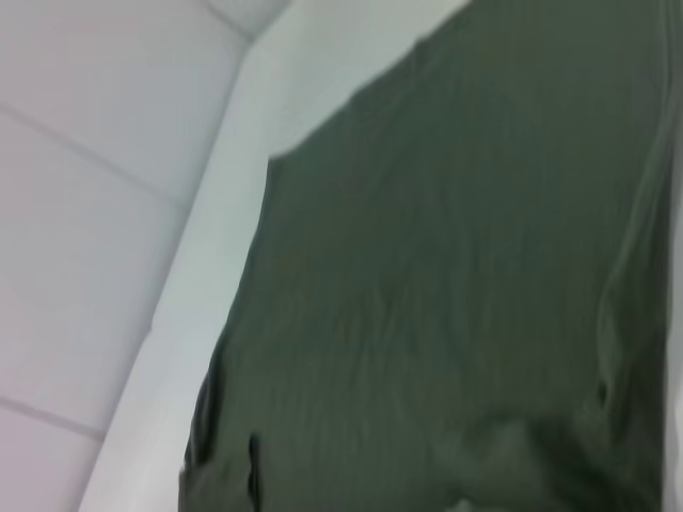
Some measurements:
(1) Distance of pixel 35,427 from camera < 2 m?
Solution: Yes.
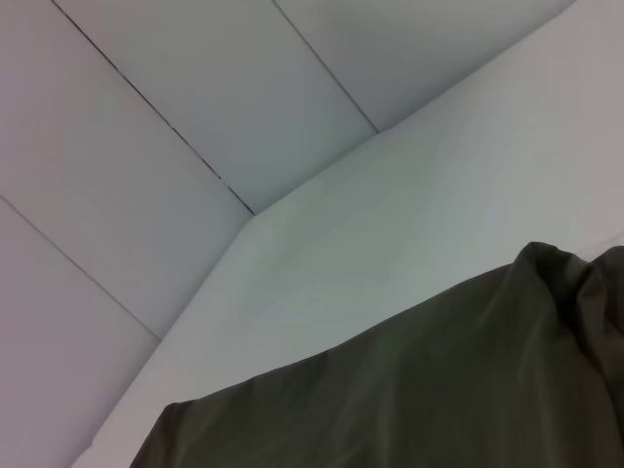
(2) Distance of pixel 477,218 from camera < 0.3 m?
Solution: No.
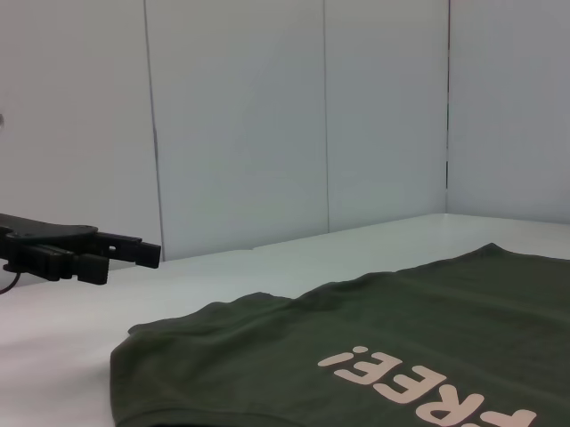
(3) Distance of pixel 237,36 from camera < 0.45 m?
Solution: No.
